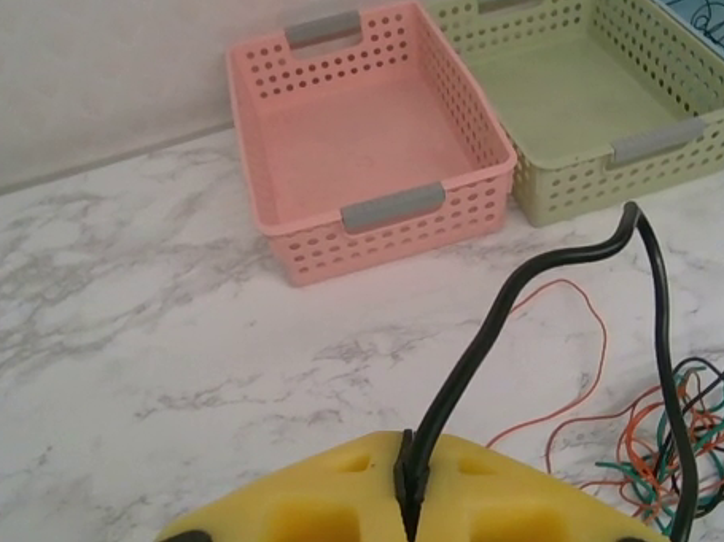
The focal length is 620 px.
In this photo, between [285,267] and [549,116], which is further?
[549,116]

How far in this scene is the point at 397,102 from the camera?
2.222 feet

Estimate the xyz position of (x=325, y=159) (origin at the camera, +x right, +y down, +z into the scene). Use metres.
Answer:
(-0.036, -0.113, 0.635)

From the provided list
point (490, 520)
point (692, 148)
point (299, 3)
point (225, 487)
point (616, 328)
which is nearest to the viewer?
point (490, 520)

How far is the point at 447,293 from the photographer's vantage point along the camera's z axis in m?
0.507

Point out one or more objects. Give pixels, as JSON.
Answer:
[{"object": "black wire", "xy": [508, 294]}]

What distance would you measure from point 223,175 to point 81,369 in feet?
0.780

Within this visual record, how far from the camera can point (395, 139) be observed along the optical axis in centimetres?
63.8

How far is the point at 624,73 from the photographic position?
0.653 metres

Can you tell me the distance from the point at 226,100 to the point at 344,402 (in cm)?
41.5

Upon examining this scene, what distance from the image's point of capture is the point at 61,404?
49.8 cm

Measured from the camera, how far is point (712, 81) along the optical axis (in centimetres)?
53.3

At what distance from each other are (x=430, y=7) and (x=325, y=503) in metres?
0.665

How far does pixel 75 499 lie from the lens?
0.444m

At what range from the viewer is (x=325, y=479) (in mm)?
76

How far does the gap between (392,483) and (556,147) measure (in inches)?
22.55

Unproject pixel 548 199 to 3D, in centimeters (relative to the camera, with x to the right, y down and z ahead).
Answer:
(15.5, -5.9, 50.6)

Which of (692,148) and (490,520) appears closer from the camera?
(490,520)
